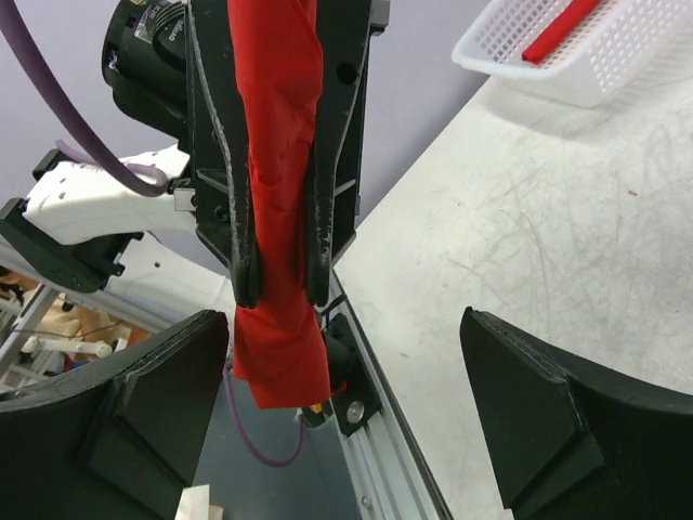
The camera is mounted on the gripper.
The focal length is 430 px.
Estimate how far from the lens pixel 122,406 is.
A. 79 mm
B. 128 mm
A.
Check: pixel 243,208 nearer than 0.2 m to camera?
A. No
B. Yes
B.
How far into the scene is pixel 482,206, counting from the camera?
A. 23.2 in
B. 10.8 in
A.
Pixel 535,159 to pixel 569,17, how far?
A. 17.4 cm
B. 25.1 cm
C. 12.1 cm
B.
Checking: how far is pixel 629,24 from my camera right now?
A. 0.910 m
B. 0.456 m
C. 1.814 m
B.
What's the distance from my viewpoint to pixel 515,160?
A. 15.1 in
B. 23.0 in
B.
